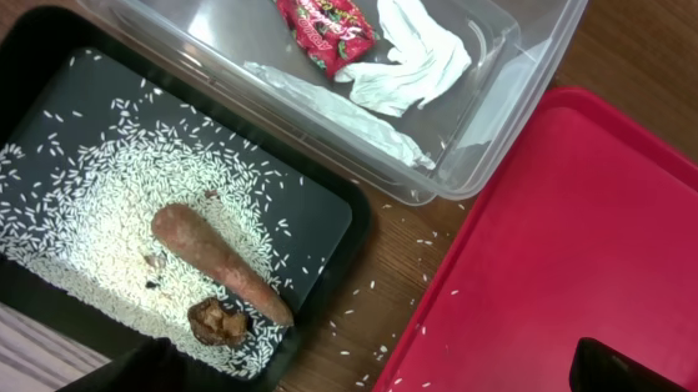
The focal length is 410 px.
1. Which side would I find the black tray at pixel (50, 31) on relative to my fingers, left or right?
left
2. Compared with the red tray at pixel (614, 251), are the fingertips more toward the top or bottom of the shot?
bottom
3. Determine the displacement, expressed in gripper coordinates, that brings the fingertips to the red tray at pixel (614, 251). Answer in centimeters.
right 21.5 cm, down 11.8 cm, forward 24.5 cm
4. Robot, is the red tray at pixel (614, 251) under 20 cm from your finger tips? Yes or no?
no
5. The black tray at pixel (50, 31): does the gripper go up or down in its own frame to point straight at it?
up
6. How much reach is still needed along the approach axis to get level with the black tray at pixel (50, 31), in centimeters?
24.6 cm
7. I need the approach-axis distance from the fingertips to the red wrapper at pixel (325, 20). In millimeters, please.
273 mm
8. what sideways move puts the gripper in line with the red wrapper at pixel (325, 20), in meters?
left 0.041 m
